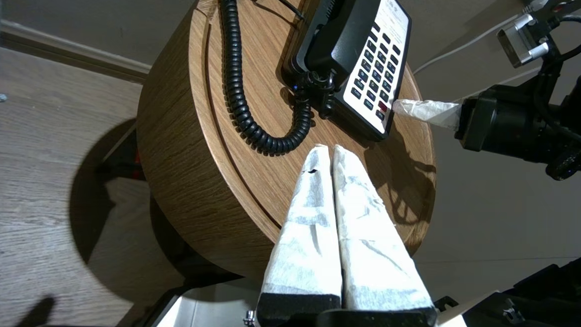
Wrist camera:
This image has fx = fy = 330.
Which is at a greater distance from the camera, the spot at pixel x=90, y=269 or the spot at pixel x=457, y=94? The spot at pixel x=457, y=94
Which one is deeper in the image, the spot at pixel x=275, y=70 or the spot at pixel x=64, y=110? The spot at pixel x=64, y=110
Find the depth of the spot at pixel x=522, y=30. 0.295 metres
Camera-to-spot at pixel x=451, y=270 range? 1.040 metres
How far do you reckon the spot at pixel x=457, y=94 is from the spot at pixel x=522, y=30? 0.817 metres
the depth at the spot at pixel x=273, y=221? 0.291 metres
